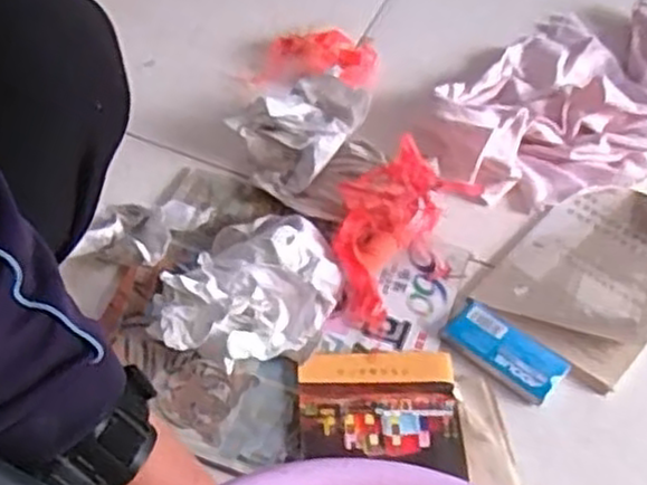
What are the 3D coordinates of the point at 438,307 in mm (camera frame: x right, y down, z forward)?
(100, 59, 734)

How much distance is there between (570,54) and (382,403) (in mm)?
479

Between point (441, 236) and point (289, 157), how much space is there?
0.17m

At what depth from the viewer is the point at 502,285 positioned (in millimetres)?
744

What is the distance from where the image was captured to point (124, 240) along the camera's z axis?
0.72 metres

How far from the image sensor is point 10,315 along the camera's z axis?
0.35 meters

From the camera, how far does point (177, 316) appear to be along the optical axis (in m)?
0.65

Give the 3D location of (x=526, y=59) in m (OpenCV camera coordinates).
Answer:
(0.216, -0.195, 0.920)

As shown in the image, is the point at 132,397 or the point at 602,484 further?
the point at 602,484

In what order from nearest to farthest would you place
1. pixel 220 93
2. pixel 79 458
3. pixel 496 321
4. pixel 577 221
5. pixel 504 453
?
1. pixel 79 458
2. pixel 504 453
3. pixel 496 321
4. pixel 577 221
5. pixel 220 93

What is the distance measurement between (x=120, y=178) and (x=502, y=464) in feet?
1.49

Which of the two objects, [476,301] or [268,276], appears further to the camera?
[476,301]

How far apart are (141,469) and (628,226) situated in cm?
56.0

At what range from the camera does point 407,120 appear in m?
0.83

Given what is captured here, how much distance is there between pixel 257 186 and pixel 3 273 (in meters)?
0.47

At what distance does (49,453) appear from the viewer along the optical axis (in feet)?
1.21

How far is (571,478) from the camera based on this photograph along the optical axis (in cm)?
65.2

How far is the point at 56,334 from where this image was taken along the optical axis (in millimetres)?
362

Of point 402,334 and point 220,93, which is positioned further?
point 220,93

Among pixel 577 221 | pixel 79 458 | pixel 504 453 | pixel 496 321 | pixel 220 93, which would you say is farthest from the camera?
pixel 220 93

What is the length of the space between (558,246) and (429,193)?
0.13m

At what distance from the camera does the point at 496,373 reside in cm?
69.2

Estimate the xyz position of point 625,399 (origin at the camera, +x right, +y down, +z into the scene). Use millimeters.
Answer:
(249, 132, 699)
